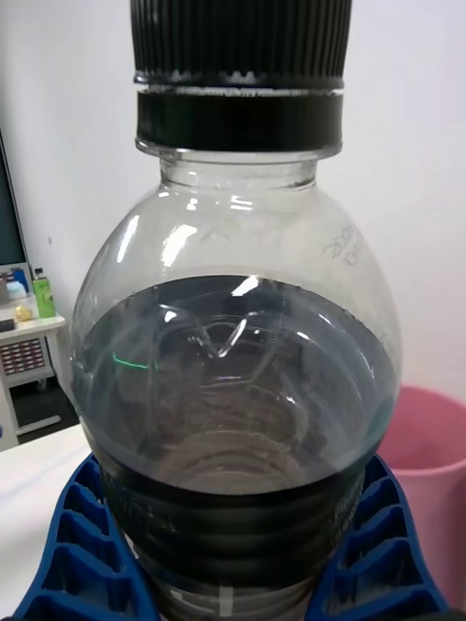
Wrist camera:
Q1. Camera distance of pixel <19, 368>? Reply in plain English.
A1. 3206 millimetres.

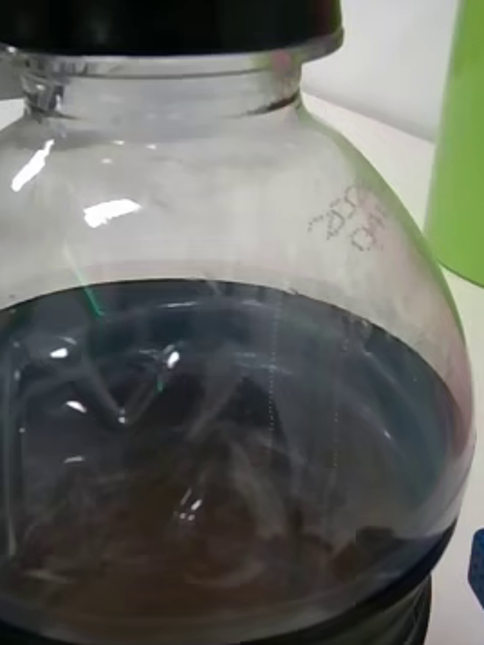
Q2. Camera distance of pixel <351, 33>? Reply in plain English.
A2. 688 millimetres.

